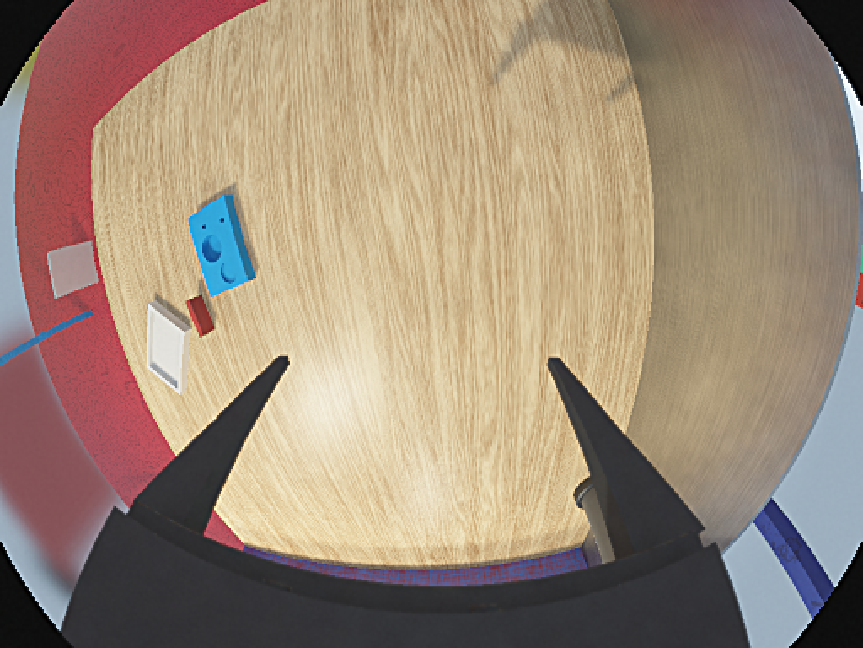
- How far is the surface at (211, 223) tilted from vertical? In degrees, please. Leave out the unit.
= 90
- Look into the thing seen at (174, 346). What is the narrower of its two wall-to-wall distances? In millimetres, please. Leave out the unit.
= 73
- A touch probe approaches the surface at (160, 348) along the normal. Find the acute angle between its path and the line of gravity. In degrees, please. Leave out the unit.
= 3
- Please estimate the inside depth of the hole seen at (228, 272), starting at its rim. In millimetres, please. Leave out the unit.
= 4
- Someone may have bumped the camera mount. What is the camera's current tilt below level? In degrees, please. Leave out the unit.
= 70
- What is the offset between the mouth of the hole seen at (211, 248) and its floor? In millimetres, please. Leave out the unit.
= 12
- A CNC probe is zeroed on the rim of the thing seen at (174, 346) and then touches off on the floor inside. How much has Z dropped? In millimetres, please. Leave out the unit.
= 9
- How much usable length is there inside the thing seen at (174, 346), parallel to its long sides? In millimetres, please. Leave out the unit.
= 109
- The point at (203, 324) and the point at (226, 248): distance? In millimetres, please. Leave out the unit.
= 108
